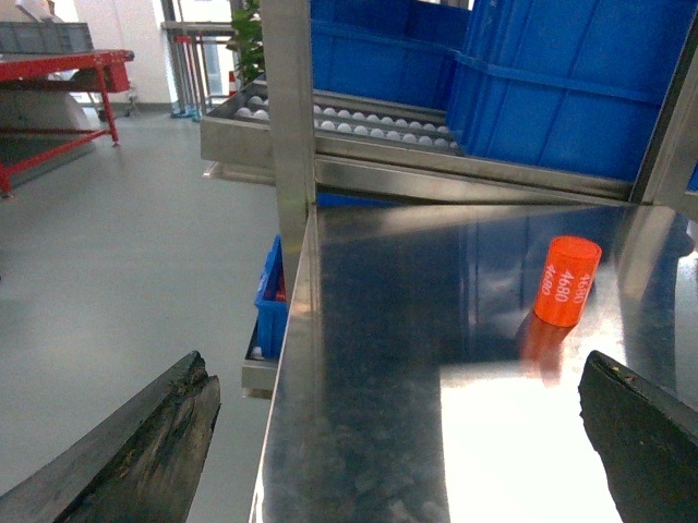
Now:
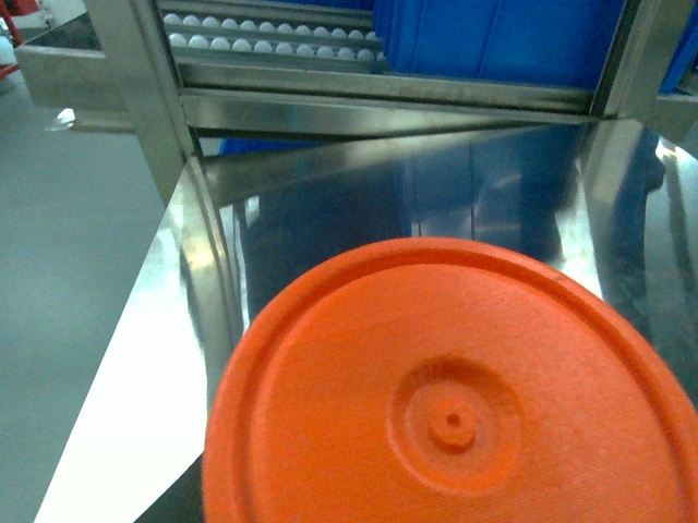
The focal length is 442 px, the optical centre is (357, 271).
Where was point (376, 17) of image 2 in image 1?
[450, 116]
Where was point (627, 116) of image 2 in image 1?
[661, 203]
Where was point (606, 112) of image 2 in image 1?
[644, 200]
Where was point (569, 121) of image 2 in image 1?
[612, 204]
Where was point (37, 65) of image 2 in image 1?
[213, 130]
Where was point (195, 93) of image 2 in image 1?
[325, 158]
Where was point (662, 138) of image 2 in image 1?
[691, 222]
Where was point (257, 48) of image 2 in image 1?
[357, 131]
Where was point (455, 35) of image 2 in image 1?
[522, 133]
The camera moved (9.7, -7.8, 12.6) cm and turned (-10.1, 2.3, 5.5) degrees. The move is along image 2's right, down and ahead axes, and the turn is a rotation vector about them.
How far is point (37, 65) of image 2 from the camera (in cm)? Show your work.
Same point in image 1: (213, 130)
Lens distortion: small
Without the rotation = (213, 130) rotated by (10.1, -2.3, -5.5) degrees = (163, 52)
Disparity in x = 163 − 37 = 126 px
Pixels from centre = 163 − 357 = -194 px
Depth = (focal length × move right − pixels from centre × move ahead) / disparity = (442 × 9.7 − (-194) × 12.6) / 126 = (4287.4 − (-2444.4)) / 126 = 6731.8 / 126 = 53.4 cm
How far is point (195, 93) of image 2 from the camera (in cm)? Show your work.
Same point in image 1: (325, 158)
Lens distortion: small
Without the rotation = (325, 158) rotated by (10.1, -2.3, -5.5) degrees = (289, 74)
Disparity in x = 289 − 195 = 94 px
Pixels from centre = 289 − 357 = -68 px
Depth = (focal length × move right − pixels from centre × move ahead) / disparity = (442 × 9.7 − (-68) × 12.6) / 94 = (4287.4 − (-856.8)) / 94 = 5144.2 / 94 = 54.7 cm
